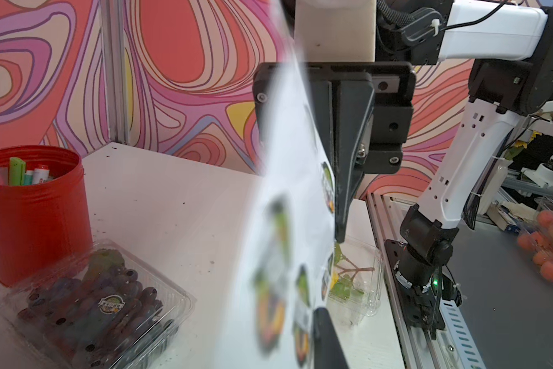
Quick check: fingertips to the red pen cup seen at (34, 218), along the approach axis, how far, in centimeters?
About 22.0 centimeters.
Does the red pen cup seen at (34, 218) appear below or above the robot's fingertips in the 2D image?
Above.
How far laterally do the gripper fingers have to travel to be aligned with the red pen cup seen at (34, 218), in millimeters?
343 millimeters to the left.
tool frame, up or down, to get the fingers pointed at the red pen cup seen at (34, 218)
Down.
